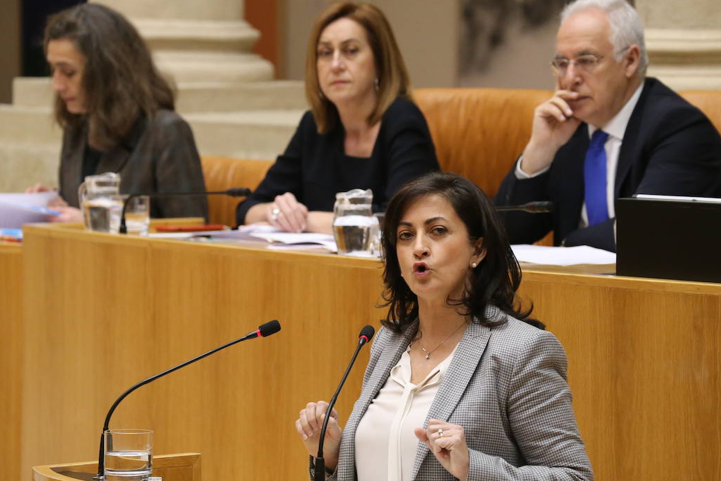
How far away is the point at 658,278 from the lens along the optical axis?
17.7ft

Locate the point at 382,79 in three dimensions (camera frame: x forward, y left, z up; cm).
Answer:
(825, -6, 46)

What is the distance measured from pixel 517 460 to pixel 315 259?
186 centimetres

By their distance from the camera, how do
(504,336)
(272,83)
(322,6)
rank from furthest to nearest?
1. (322,6)
2. (272,83)
3. (504,336)

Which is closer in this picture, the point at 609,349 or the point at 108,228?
the point at 609,349

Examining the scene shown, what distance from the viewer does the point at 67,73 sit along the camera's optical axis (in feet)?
28.7

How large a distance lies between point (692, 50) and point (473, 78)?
7.07 metres

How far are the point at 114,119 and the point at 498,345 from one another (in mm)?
4191

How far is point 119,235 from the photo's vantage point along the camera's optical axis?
23.7 ft

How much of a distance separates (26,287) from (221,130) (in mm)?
4894

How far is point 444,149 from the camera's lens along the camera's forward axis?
378 inches

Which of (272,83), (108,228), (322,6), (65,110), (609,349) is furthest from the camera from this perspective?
(322,6)

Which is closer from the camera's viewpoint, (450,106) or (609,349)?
(609,349)

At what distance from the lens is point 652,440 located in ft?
17.7

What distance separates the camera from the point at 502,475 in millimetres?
4386

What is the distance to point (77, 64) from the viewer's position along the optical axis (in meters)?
8.73

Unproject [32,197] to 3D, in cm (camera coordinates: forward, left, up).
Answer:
(870, 99, 13)

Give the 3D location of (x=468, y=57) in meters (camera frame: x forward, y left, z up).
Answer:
(17.41, -0.65, 1.10)

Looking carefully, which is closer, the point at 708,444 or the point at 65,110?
the point at 708,444

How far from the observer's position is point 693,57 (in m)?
10.4

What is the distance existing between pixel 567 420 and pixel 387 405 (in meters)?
0.39

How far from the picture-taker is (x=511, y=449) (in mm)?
4597

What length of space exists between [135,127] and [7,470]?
1.22 metres
